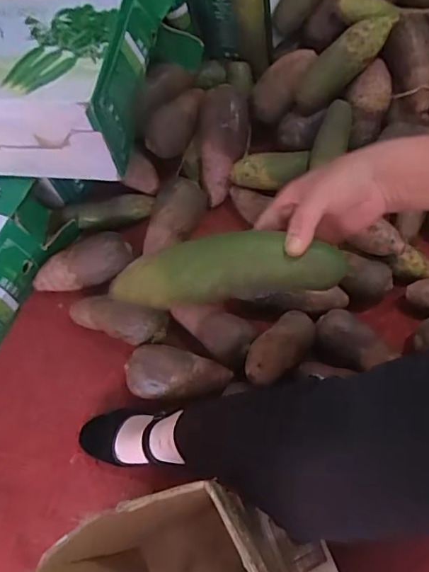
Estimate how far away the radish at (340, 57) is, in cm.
79.0
